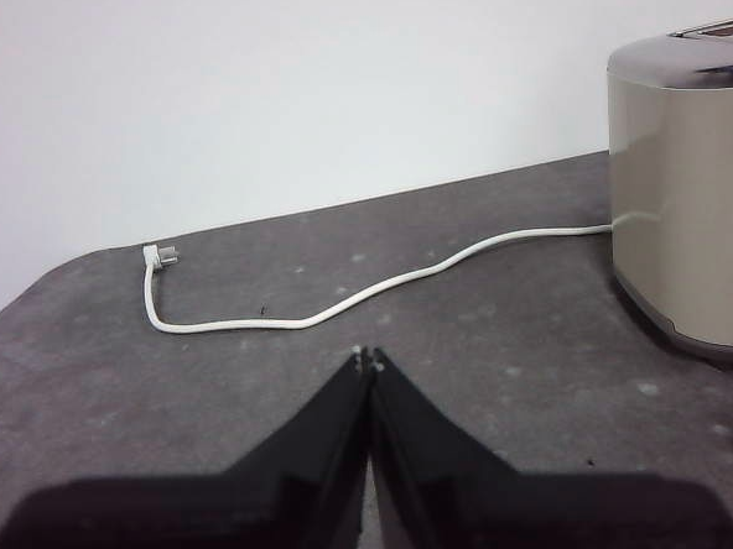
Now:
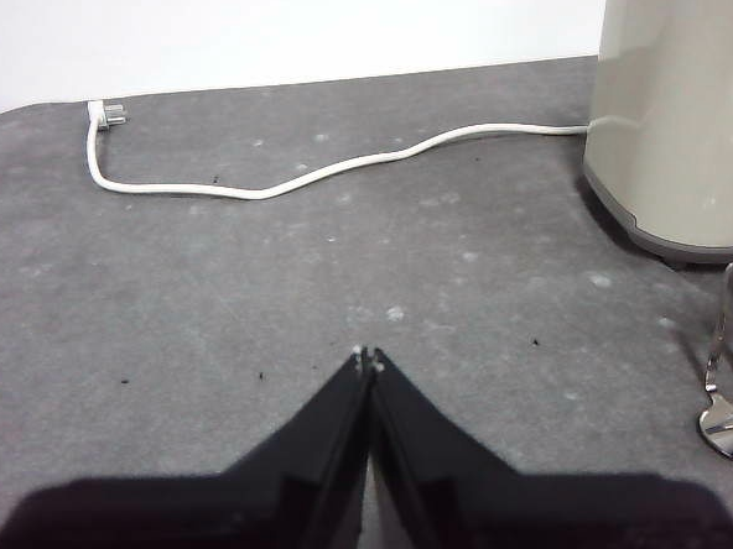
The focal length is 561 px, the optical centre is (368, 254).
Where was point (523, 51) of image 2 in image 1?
[541, 153]
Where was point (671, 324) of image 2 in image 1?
[726, 431]
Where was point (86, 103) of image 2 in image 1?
[141, 246]
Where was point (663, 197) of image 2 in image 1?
[695, 301]
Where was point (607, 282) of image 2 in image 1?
[655, 390]
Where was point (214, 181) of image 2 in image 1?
[262, 313]
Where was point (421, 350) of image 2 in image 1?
hidden
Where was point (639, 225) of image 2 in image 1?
[676, 328]
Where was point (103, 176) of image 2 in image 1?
[160, 318]
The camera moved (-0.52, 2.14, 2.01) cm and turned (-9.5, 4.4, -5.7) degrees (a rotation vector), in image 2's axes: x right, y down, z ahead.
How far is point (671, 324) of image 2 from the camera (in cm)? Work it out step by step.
Same point in image 1: (726, 431)
Lens distortion: small
With the camera's turn undone = (726, 431) rotated by (9.5, -4.4, 5.7) degrees = (642, 357)
Parallax in y = 357 - 324 = 33 px
Pixels from centre = 357 - 254 = 103 px
Depth = (focal length * move down - pixels from centre * move ahead) / parallax = (561 * 2.14 - 103 * 2.01) / 33 = (1200.54 - 207.03) / 33 = 993.51 / 33 = 30.1 cm
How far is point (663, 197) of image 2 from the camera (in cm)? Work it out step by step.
Same point in image 1: (695, 301)
Lens distortion: small
With the camera's turn undone = (695, 301) rotated by (9.5, -4.4, 5.7) degrees = (637, 237)
Parallax in y = 237 - 197 = 40 px
Pixels from centre = 237 - 254 = -17 px
Depth = (focal length * move down - pixels from centre * move ahead) / parallax = (561 * 2.14 - (-17) * 2.01) / 40 = (1200.54 - (-34.17)) / 40 = 1234.71 / 40 = 30.9 cm
